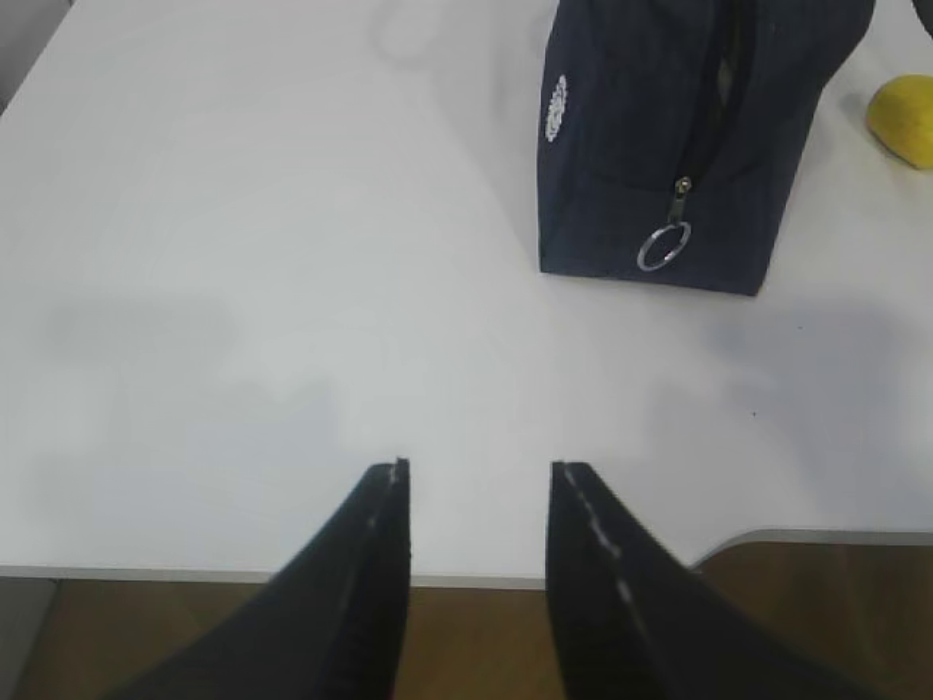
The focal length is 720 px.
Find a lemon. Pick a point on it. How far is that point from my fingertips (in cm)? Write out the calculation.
Where the fingertips would meet: at (483, 537), depth ~ 12.0 cm
Lemon: at (901, 105), depth ~ 38.0 cm
Forward = object depth - fingertip depth = 38.0 - 12.0 = 26.0 cm
Right of the fingertips ~ 22.6 cm
Down from the fingertips ~ -15.1 cm
Total distance = sqrt(forward**2 + right**2 + down**2) = sqrt(26.0**2 + 22.6**2 + (-15.1)**2) = 37.6 cm
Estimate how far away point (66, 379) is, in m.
0.318
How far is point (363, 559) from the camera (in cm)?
8.5
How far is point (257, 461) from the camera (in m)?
0.294
